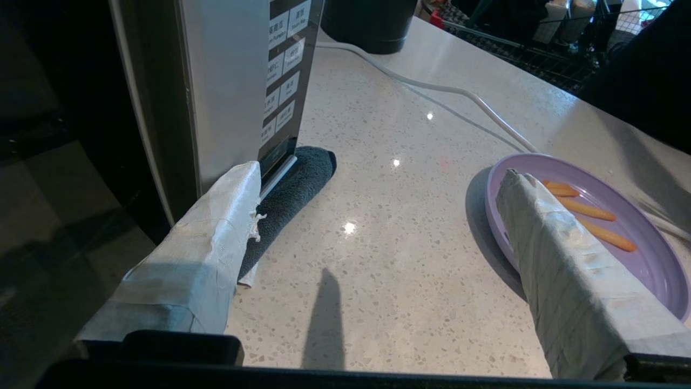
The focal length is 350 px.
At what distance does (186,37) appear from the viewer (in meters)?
0.078

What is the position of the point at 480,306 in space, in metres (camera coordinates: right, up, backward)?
(0.107, -0.089, -0.279)

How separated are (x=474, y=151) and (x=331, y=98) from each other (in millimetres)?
181

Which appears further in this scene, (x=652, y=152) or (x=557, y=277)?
(x=652, y=152)

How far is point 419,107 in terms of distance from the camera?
446 millimetres

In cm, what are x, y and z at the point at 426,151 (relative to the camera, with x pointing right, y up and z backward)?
(8.8, 5.0, -39.2)

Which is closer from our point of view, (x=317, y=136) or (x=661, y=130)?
(x=317, y=136)

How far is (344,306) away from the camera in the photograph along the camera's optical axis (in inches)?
9.90

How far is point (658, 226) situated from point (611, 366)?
18.50 inches

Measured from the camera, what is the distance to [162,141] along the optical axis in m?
0.109

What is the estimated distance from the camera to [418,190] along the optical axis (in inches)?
13.71

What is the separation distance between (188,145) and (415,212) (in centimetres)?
25.3

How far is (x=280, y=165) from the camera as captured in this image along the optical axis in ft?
0.879

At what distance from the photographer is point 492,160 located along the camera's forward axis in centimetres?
41.3

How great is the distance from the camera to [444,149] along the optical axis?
401mm

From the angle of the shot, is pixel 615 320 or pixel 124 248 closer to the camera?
pixel 615 320

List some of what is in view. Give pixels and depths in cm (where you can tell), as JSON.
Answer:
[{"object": "dark folded cloth", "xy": [293, 184], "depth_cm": 28.0}, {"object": "white cable", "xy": [479, 102]}, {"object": "button panel", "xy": [283, 75], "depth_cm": 19.0}]

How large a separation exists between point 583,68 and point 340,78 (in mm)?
922
